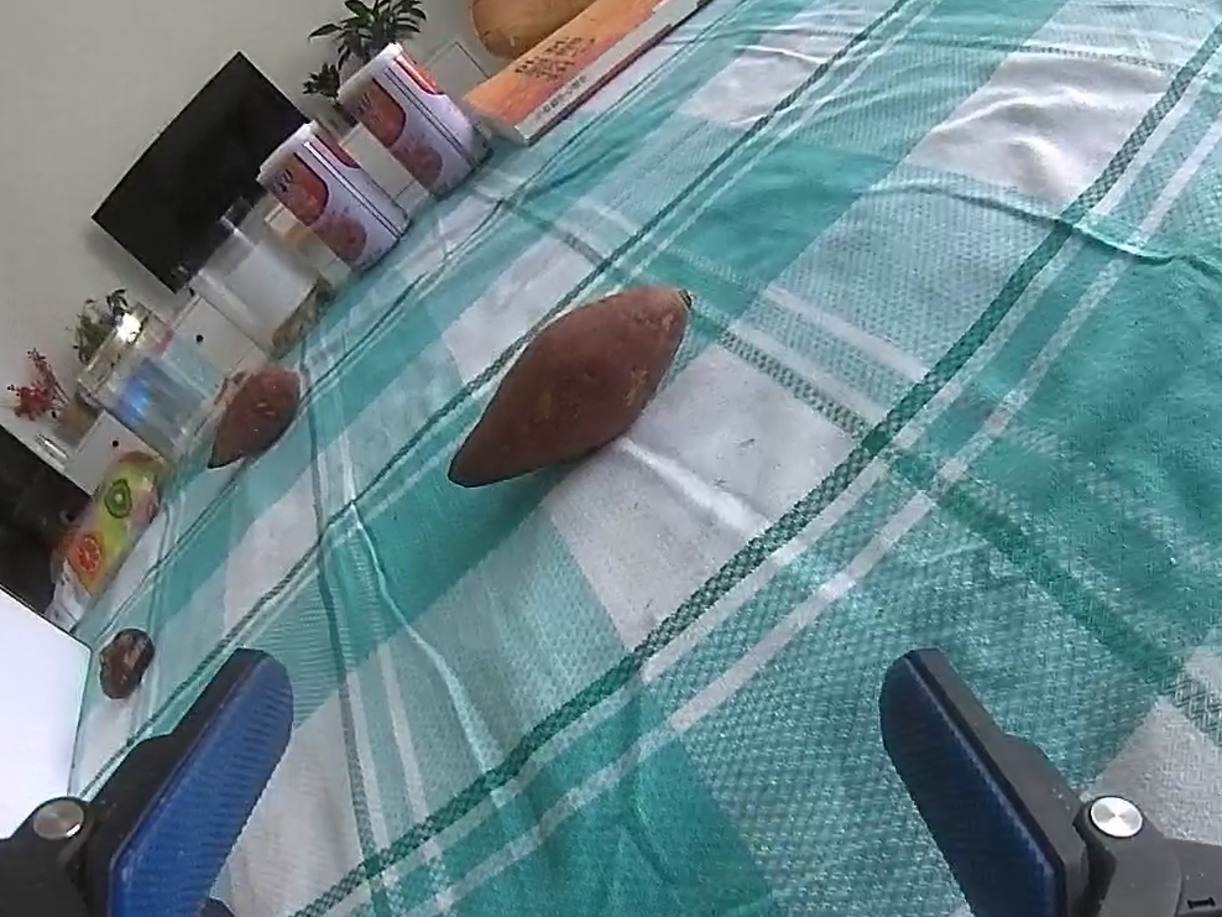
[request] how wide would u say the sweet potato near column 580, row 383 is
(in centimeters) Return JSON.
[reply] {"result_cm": 4.0}
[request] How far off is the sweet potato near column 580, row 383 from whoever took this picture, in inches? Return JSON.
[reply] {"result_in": 8.9}
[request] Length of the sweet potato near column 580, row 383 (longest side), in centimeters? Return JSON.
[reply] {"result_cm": 7.7}
